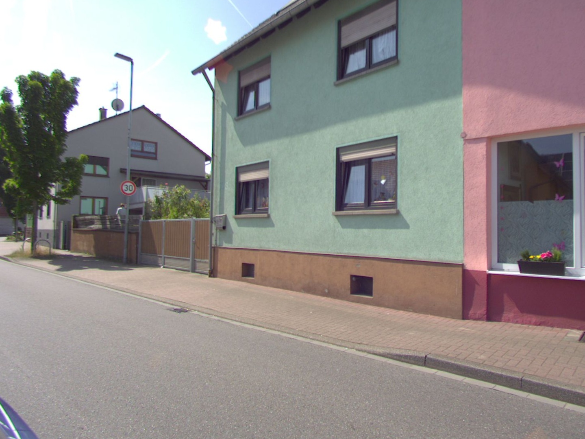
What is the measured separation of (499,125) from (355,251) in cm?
341

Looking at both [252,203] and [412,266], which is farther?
[252,203]

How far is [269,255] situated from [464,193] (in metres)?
5.05

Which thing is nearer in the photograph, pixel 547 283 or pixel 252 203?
pixel 547 283

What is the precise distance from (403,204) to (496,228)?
163 cm

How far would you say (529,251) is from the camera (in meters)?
5.63

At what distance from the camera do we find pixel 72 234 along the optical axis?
26397 millimetres

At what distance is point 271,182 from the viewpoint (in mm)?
10647

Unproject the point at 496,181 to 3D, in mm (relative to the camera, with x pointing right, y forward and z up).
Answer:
(3022, 5777, 548)

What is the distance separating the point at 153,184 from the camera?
31.3m

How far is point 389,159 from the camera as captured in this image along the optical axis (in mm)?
7705

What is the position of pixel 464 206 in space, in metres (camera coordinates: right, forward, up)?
(2.68, 6.12, 0.20)

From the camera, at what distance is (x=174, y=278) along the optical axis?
40.6ft

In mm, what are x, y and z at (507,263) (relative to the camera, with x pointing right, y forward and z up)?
(3186, 5797, -640)

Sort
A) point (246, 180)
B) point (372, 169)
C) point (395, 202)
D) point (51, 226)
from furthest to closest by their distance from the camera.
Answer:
1. point (51, 226)
2. point (246, 180)
3. point (372, 169)
4. point (395, 202)

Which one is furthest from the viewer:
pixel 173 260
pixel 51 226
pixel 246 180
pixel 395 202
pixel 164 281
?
pixel 51 226

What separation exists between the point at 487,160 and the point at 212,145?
801cm

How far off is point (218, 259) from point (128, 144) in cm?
2174

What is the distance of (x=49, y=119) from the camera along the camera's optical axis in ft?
63.4

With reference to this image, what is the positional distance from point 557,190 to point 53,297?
1023 centimetres

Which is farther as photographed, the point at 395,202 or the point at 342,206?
the point at 342,206

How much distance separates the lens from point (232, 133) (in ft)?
37.6

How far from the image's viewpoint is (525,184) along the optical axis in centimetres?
660
